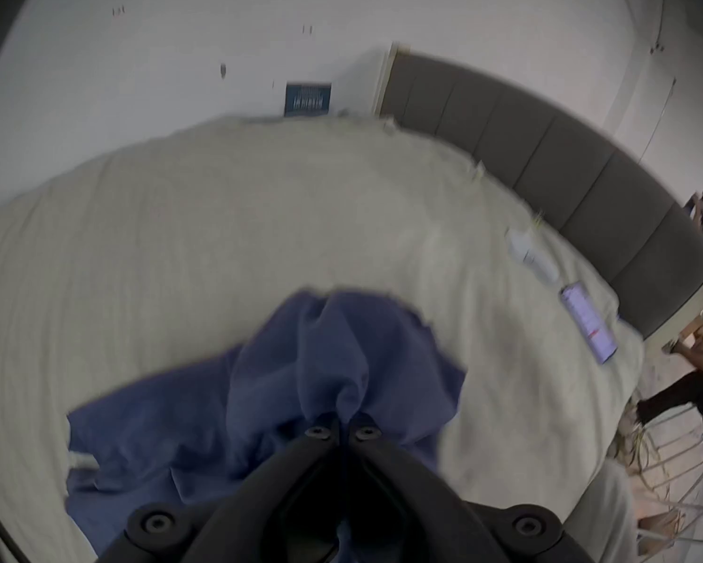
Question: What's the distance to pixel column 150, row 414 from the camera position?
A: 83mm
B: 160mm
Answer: B

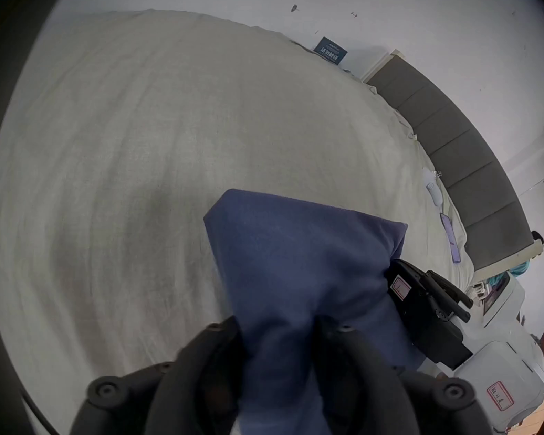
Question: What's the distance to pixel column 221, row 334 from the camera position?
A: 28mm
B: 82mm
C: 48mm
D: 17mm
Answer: B

